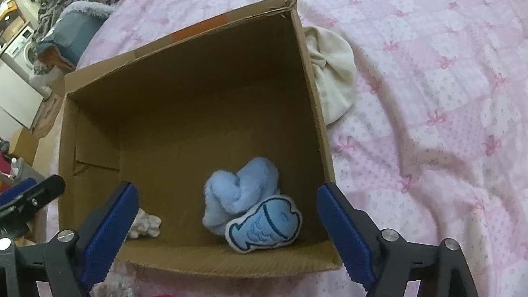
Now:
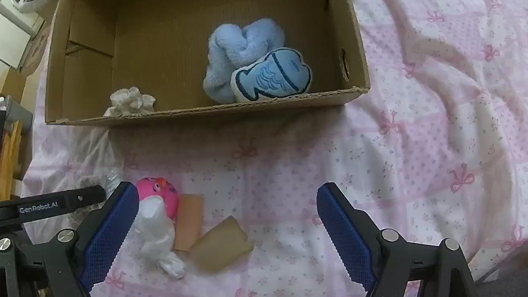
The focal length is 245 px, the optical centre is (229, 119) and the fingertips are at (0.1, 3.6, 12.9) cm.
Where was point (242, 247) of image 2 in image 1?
out of view
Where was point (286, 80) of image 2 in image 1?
[275, 231]
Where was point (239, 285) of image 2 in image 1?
out of view
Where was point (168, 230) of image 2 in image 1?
out of view
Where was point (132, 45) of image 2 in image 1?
[137, 161]
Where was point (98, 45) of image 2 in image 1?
[104, 161]
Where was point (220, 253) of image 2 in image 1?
out of view
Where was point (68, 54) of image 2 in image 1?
[76, 174]
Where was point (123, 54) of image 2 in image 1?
[129, 168]
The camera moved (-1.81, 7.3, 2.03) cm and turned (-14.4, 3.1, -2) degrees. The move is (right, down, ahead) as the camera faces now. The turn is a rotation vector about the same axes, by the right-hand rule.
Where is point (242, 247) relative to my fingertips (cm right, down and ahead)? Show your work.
Match in image 1: out of view, so can't triangulate
Estimated depth: about 16.7 cm
Right of the camera: about 1.0 cm
Down from the camera: about 9.6 cm
From the fingertips = (right, down, depth) - fingertips = (1.0, 9.6, 16.7) - (0.1, 3.6, 12.9) = (0.9, 6.0, 3.8) cm
Is that point where the fingertips would close? no
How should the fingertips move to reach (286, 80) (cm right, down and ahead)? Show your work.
Match in image 1: (275, 231)
Lens distortion: too large to triangulate
Estimated depth: about 17.7 cm
Right of the camera = (x - centre x) * depth / focal length = (286 - 229) * 17.7 / 245 = 4.1 cm
Down from the camera = (y - centre y) * depth / focal length = (80 - 119) * 17.7 / 245 = -2.8 cm
From the fingertips = (right, down, depth) - fingertips = (4.1, -2.8, 17.7) - (0.1, 3.6, 12.9) = (4.0, -6.4, 4.8) cm
Is that point where the fingertips would close? no
